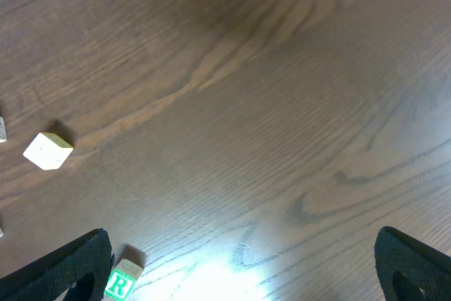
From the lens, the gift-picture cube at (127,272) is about 31 centimeters away.
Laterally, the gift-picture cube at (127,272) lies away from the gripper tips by 13 centimeters to the left.
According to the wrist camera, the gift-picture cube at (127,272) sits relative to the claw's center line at 18 centimeters down.
